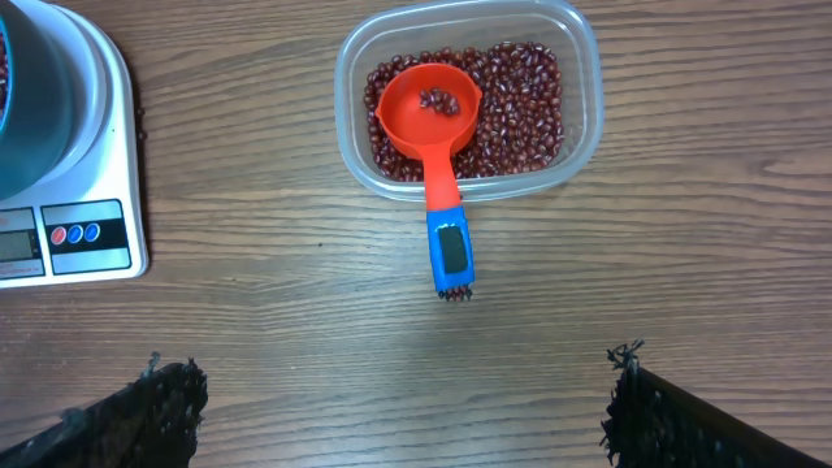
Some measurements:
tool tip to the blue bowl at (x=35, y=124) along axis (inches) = 7.7
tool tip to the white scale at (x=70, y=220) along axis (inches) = 9.0
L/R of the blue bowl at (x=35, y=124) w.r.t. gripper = left
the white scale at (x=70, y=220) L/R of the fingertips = left
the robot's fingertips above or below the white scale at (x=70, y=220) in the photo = below
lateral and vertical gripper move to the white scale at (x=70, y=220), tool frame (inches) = left by 10.6 / down by 2.2
